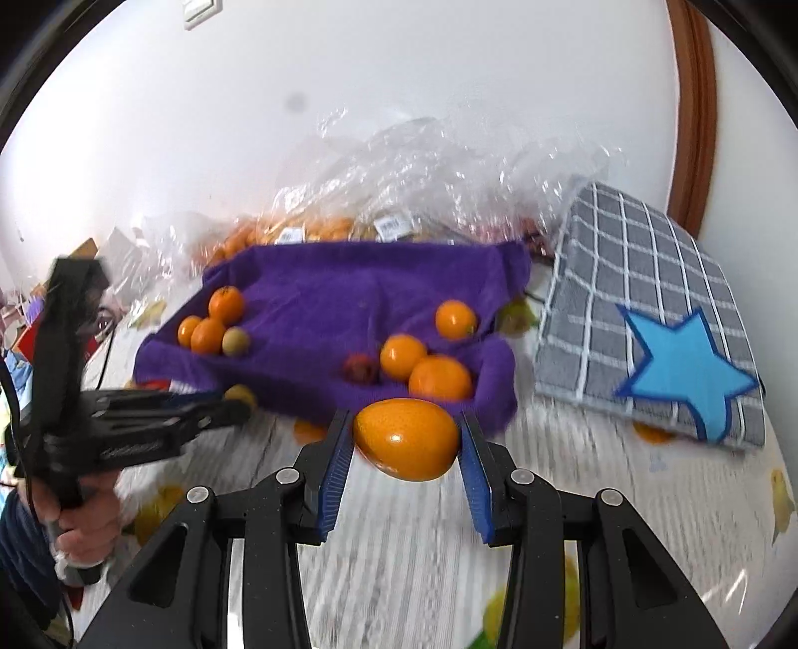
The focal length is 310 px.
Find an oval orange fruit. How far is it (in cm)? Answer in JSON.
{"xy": [407, 440], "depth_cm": 10.1}
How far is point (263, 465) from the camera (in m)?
0.184
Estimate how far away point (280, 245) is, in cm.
37.3
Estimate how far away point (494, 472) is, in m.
0.079
